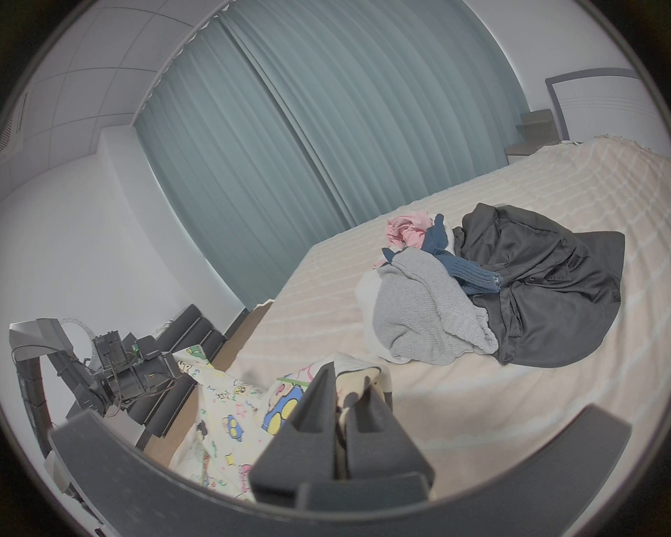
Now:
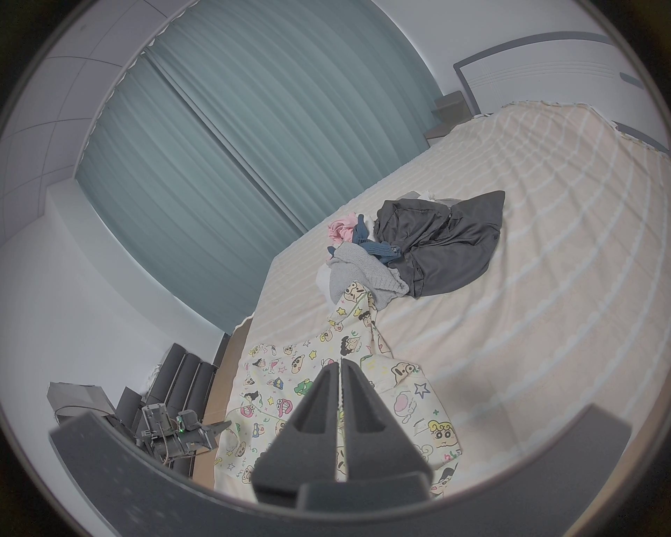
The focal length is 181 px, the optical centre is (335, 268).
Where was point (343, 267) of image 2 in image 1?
[402, 283]
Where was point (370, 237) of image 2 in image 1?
[450, 250]
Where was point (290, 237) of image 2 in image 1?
[336, 229]
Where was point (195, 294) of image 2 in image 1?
[226, 262]
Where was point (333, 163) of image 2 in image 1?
[400, 158]
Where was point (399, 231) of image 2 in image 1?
[497, 252]
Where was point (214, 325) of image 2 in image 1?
[237, 297]
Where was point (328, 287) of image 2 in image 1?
[373, 305]
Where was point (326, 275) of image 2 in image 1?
[372, 286]
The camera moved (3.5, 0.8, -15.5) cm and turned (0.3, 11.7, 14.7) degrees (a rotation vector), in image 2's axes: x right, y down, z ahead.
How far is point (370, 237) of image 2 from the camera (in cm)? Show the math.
Match in image 1: (450, 250)
Lens distortion: too large to triangulate
Estimated depth ≈ 49.4 cm
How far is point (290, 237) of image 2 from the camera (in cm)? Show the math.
Match in image 1: (336, 229)
Lens distortion: small
With the camera's turn undone = (336, 229) rotated by (-0.3, -11.7, -14.7) degrees = (289, 235)
Disparity in y = 235 − 237 = -2 px, too small to triangulate
Estimated depth ≈ 155.6 cm
